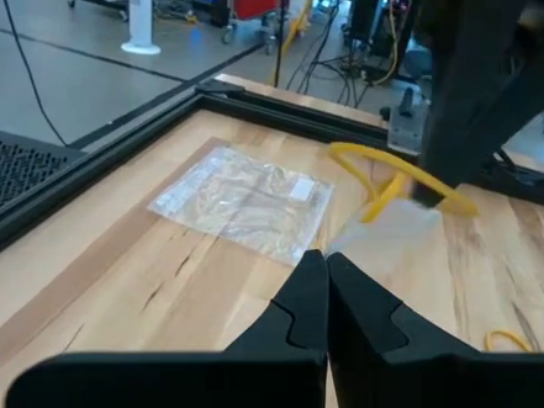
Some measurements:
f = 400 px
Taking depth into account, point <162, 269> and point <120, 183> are 13.2 centimetres apart.
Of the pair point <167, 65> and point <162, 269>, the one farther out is point <167, 65>.
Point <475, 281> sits 37.5 centimetres from the camera.
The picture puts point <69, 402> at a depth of 3.6 centimetres.
